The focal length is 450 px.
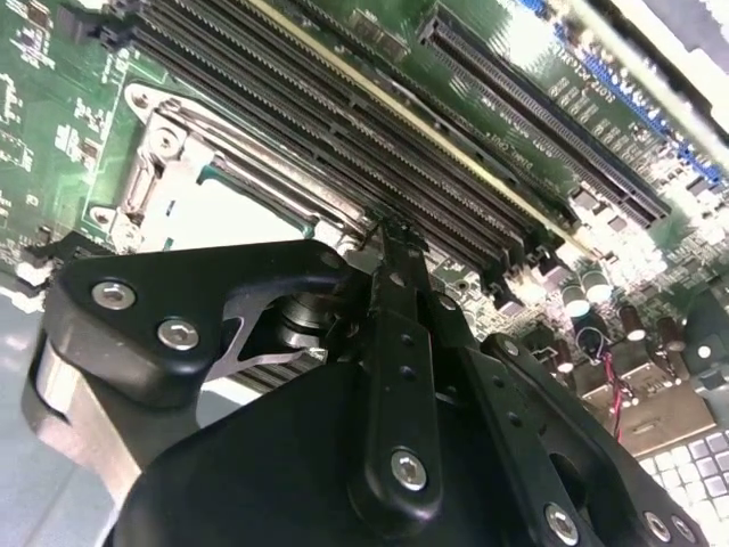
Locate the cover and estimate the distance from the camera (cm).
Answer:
[149,171], 15.0 cm

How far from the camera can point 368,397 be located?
74mm

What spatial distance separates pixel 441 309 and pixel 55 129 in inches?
5.49

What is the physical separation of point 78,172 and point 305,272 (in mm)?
112

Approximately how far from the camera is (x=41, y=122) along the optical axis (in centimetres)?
14.9

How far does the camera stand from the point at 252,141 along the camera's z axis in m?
0.141

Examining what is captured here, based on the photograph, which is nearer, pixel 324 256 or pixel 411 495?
pixel 411 495

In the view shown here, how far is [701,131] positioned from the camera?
0.189ft

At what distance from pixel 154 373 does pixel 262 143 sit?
0.094 meters

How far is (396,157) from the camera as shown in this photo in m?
0.138

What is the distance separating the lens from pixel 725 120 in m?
0.056

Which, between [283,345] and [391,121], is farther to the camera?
[391,121]

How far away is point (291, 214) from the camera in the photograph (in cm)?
15.5

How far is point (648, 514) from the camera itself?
0.256 ft

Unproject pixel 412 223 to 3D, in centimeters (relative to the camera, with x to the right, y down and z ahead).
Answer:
(1.8, -1.6, 15.7)

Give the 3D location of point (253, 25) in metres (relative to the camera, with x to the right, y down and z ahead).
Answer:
(-0.029, -0.065, 0.119)

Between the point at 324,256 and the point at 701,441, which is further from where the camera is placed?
the point at 701,441

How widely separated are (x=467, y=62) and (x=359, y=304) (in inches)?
2.61
